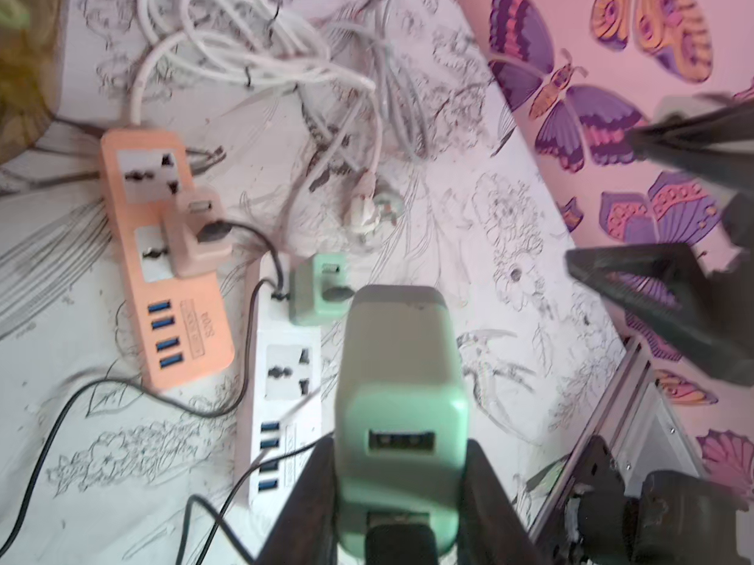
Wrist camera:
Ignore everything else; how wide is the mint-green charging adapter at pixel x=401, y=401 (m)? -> About 0.024 metres.
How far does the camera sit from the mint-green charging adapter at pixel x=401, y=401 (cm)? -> About 7.4 centimetres.
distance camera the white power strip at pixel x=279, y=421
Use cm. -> About 27.3 centimetres.
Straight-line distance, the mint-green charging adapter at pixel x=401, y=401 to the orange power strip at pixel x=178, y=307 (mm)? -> About 231 millimetres.
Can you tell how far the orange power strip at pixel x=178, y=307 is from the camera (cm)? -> About 25.8 centimetres.
